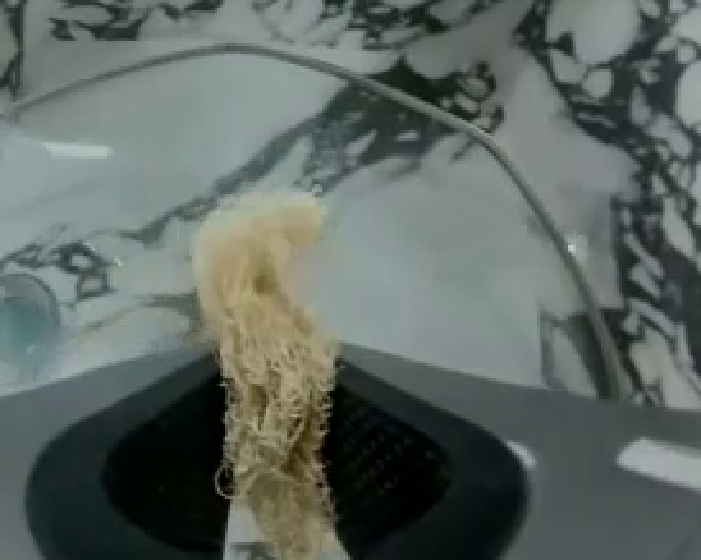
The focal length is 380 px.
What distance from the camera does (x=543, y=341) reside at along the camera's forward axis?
7.94 inches

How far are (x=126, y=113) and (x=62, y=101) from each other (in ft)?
0.163

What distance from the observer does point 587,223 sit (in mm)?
173

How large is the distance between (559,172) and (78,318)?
0.254 metres

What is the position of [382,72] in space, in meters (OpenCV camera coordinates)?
(0.024, -0.128, 0.221)

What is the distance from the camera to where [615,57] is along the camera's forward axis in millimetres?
140

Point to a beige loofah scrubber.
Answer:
(272,369)

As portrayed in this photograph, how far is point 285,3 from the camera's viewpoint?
17.9 centimetres

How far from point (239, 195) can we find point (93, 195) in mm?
83

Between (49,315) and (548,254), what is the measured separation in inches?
10.13

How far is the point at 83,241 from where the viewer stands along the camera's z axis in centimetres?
17.4

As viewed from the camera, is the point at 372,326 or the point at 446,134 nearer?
the point at 372,326

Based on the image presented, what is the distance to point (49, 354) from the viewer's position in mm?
163

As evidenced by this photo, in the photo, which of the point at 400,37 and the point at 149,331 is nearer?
the point at 149,331

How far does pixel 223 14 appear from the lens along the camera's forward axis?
0.596ft

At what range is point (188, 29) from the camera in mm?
190

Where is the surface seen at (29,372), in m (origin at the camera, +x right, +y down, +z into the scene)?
(-0.155, 0.058, 0.160)

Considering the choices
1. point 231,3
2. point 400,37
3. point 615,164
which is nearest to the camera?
point 615,164
